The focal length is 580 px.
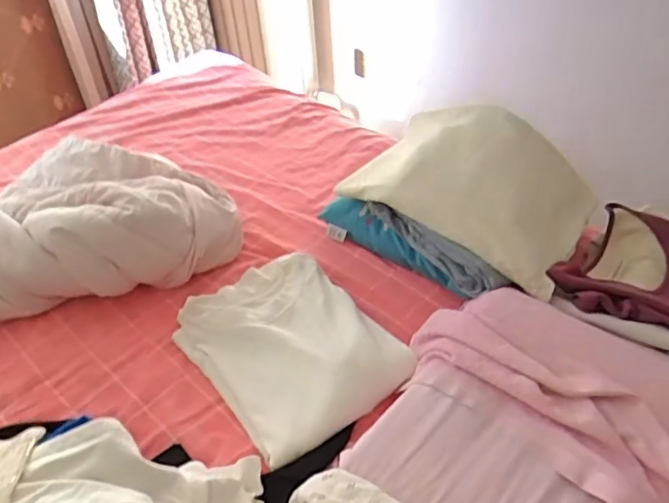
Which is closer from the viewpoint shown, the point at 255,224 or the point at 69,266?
the point at 69,266

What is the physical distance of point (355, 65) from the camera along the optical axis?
2.211 metres

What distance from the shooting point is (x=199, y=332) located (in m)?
0.922

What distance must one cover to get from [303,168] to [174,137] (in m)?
0.409

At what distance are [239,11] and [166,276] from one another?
1.924 m

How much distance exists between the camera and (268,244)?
1.109 meters

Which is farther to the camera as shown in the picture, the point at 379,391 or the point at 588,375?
the point at 379,391

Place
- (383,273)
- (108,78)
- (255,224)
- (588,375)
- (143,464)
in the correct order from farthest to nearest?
(108,78), (255,224), (383,273), (588,375), (143,464)

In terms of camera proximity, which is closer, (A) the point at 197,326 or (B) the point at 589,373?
(B) the point at 589,373

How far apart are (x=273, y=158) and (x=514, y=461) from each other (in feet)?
3.109

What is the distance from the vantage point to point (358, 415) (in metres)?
0.794

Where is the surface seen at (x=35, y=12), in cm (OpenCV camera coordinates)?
(-118.1, -94.4, 228.0)

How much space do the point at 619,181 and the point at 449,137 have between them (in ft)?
2.790

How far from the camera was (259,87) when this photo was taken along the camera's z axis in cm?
171.7

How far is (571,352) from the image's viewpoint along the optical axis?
0.732 meters

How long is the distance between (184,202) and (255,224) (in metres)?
0.182

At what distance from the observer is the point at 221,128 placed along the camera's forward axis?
154.1 centimetres

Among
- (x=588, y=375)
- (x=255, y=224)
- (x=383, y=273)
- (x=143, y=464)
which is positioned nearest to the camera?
(x=143, y=464)

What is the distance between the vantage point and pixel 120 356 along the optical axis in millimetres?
944

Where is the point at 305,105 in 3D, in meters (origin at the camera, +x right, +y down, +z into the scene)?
(-0.080, -0.405, 1.600)

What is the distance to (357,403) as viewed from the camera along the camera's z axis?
0.798 meters

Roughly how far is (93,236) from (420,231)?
20.58 inches

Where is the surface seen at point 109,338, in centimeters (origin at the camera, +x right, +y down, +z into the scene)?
(-37.6, 14.6, 96.6)
